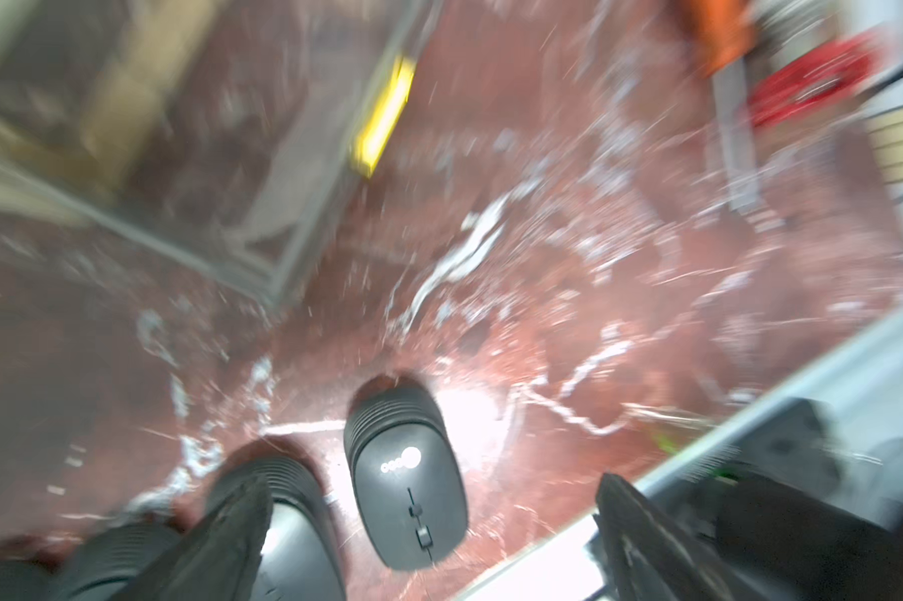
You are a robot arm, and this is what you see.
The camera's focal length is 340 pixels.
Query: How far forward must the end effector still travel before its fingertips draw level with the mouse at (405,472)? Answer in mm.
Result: The mouse at (405,472): 61 mm.
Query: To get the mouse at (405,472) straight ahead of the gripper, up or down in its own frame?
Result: Go down.
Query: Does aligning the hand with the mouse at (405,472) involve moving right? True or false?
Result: False.
